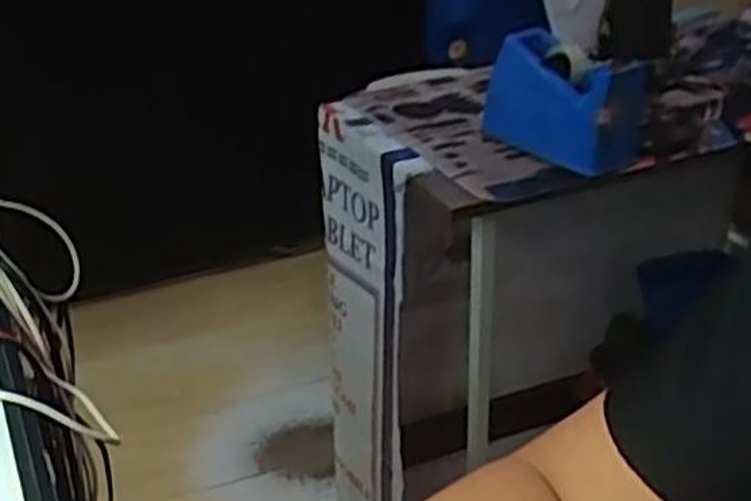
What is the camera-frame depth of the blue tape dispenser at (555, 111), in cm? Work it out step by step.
Edge pixels: (490, 78), (641, 131)
True span across the view ≈ 13.8 cm
Apparent span = √((641 − 490)² + (131 − 78)²) = 160 px
Focal length ≈ 900 px
Distance from the camera = focal length × true span / apparent span = 900 × 13.8 / 160 = 77.6 cm
